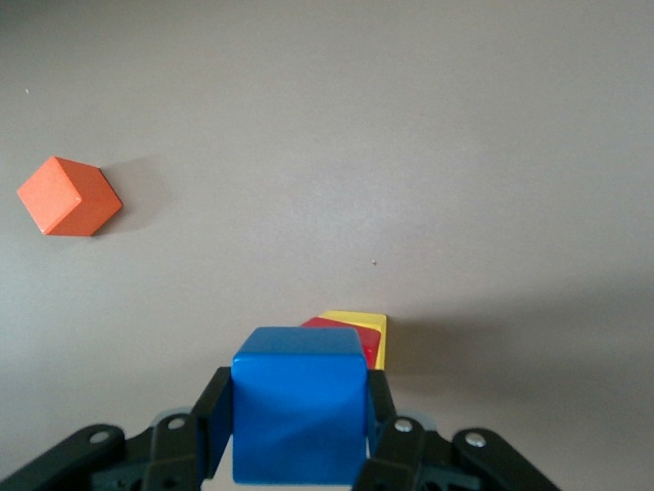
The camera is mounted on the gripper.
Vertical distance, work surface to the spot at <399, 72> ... 0.0 cm
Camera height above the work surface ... 31.7 cm
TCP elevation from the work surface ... 15.9 cm
